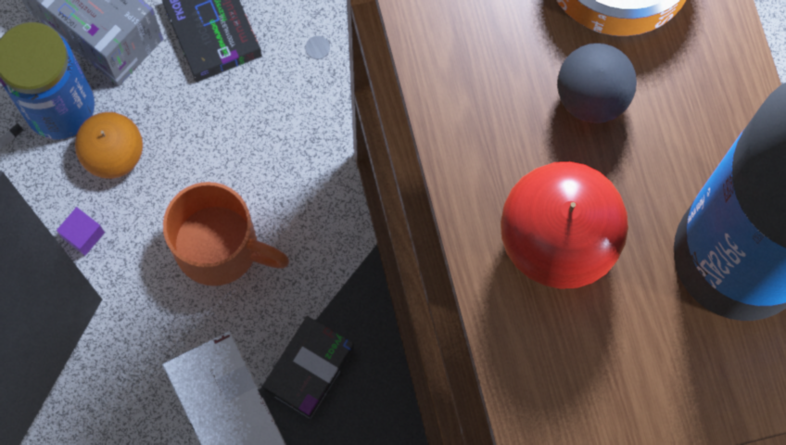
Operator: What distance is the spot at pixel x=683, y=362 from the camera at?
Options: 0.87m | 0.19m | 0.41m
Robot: 0.87m
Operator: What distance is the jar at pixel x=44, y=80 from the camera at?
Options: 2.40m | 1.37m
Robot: 1.37m
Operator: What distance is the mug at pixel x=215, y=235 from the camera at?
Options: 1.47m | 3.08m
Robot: 1.47m
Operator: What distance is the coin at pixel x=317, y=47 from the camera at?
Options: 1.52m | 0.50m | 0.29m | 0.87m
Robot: 1.52m
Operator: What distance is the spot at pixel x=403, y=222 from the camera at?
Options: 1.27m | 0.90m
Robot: 1.27m
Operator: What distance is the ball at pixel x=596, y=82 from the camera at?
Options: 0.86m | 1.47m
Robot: 0.86m
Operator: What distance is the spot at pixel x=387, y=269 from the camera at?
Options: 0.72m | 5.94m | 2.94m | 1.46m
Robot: 1.46m
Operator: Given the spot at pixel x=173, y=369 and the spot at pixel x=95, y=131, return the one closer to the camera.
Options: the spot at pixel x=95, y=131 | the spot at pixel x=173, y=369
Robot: the spot at pixel x=173, y=369
